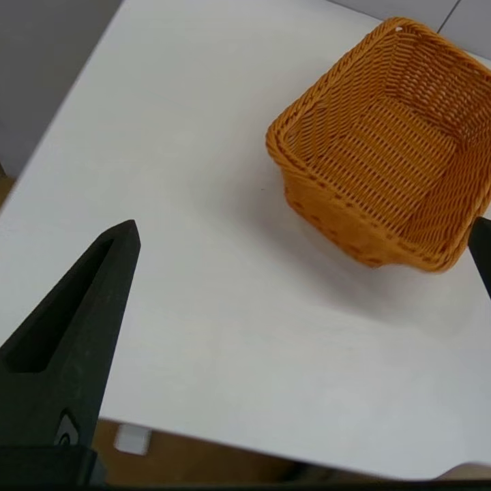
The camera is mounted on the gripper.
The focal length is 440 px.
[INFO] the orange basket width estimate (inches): 7.5
